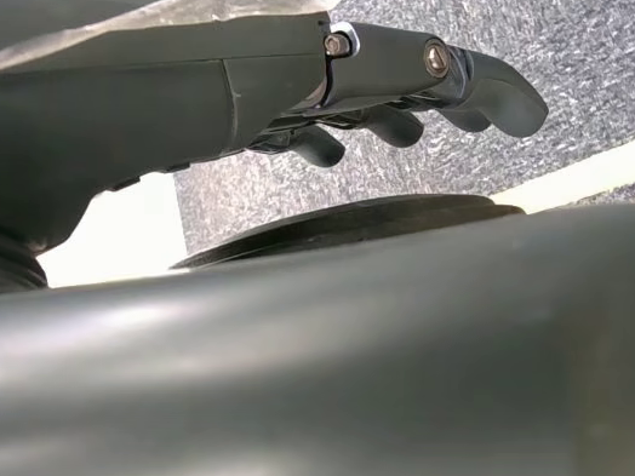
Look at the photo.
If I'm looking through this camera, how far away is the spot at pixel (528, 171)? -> Close to 28.3 in.
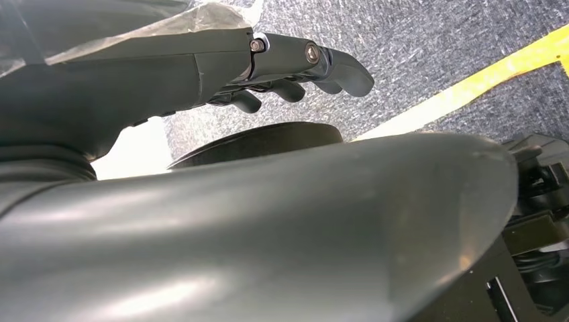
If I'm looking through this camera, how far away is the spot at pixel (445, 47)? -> Close to 23.3 in.
